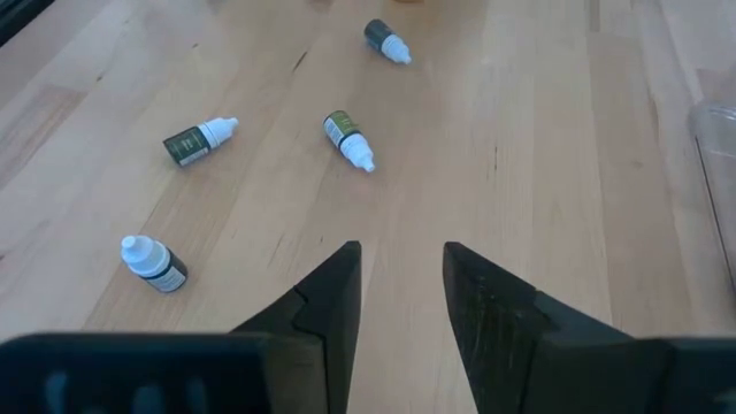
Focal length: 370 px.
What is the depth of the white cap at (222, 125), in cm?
23.9
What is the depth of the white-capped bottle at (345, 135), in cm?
25.6
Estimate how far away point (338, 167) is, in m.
0.250
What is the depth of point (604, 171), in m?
0.260
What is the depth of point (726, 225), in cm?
24.3
